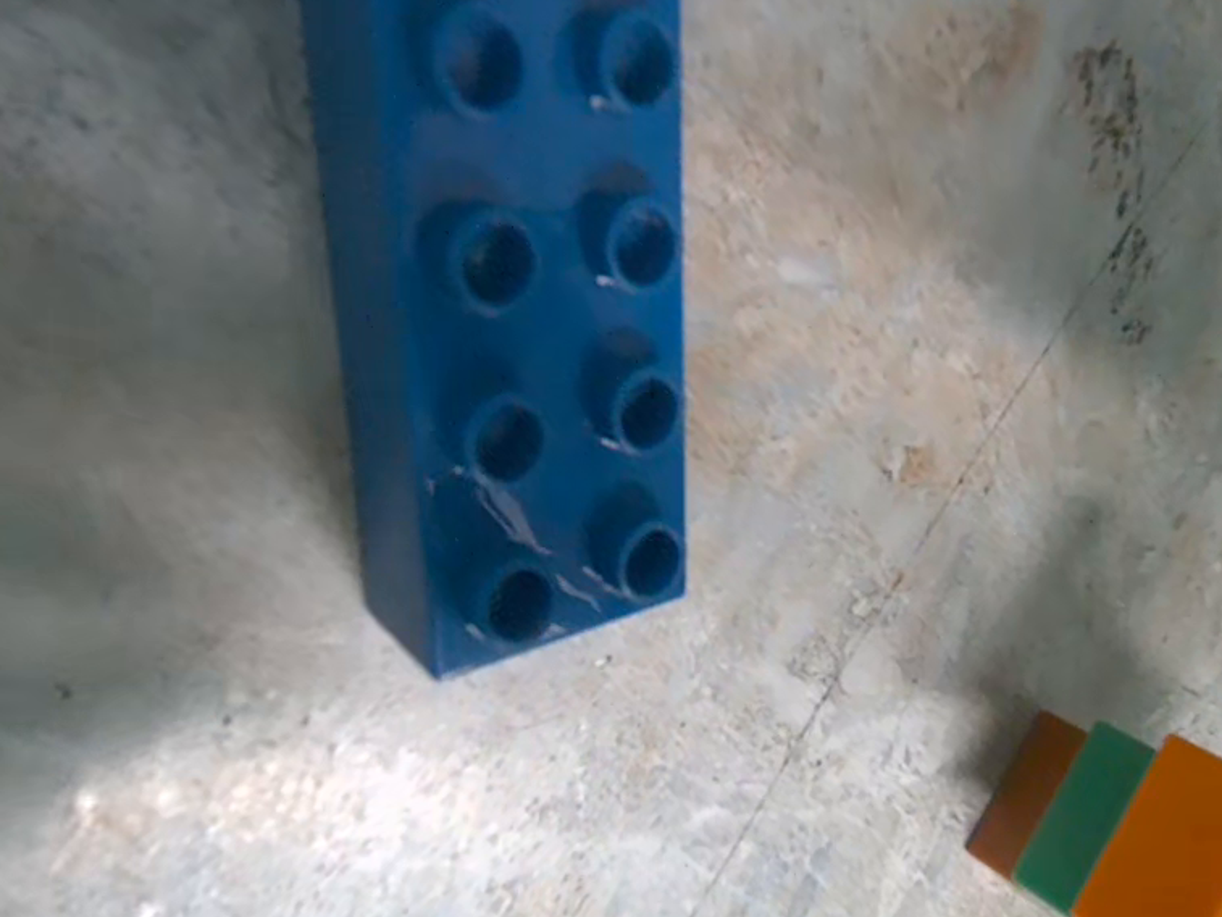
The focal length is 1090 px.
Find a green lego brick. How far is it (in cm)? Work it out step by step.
Pixel: (1079, 824)
Edge pixels: (1038, 896), (1127, 737)
Size in the image = √((1127 - 1038)² + (896 - 737)²) = 182 px
True size ≈ 3.0 cm
Depth = focal length · true size / size in the image = 1090 · 3.0 / 182 = 18.0 cm
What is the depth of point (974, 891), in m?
0.225
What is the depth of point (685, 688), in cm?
15.8
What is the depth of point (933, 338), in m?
0.173
